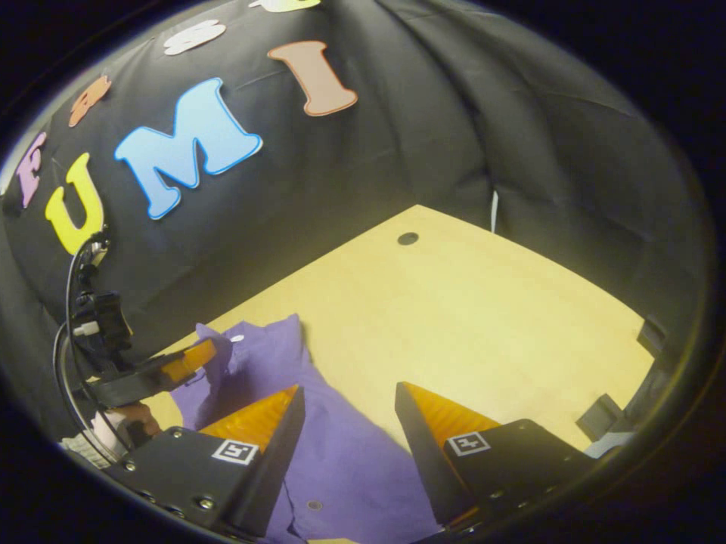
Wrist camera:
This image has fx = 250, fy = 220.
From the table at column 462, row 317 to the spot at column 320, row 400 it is 24.9 centimetres.
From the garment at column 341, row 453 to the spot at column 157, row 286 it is 66.6 centimetres.
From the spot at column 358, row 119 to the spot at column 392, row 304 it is 52.8 centimetres.
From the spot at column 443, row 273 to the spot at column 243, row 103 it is 62.6 centimetres.
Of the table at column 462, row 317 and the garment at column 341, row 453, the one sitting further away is the table.
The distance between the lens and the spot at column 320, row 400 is 29.0 centimetres.
